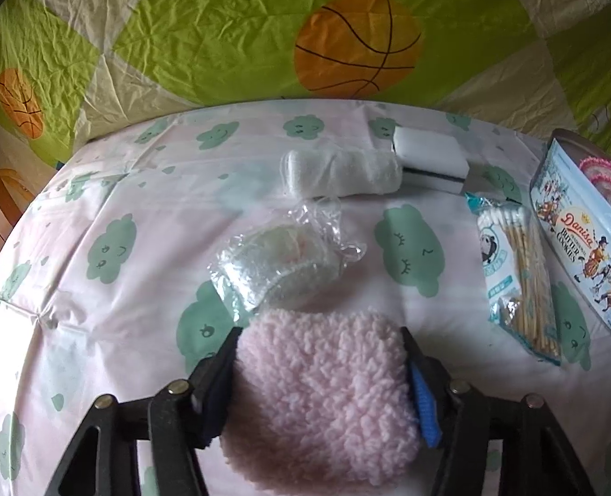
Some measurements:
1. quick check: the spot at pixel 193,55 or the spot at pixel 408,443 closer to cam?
the spot at pixel 408,443
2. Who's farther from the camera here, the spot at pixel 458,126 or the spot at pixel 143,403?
the spot at pixel 458,126
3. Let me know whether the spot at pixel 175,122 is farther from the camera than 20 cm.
yes
